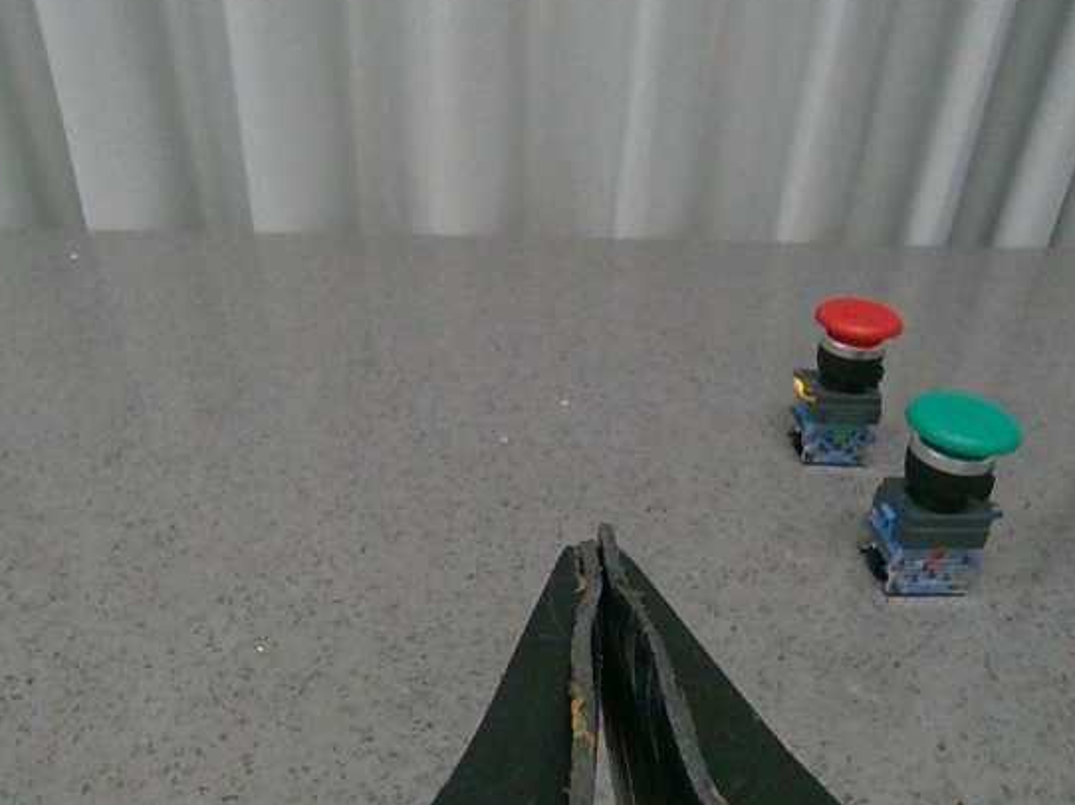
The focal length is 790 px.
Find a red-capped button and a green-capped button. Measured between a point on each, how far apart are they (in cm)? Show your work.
Red-capped button: at (857, 322), depth: about 35.5 cm
Green-capped button: at (958, 423), depth: about 28.5 cm
Difference in the image plane: about 4.3 cm
Depth difference = 35.5 - 28.5 = 7.0 cm
Straight-line distance = sqrt(difference in the image plane^2 + depth difference^2) = sqrt(4.3^2 + 7.0^2) = 8.2 cm
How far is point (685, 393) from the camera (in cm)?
45.1
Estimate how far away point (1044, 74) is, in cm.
63.7
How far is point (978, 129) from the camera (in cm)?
65.7
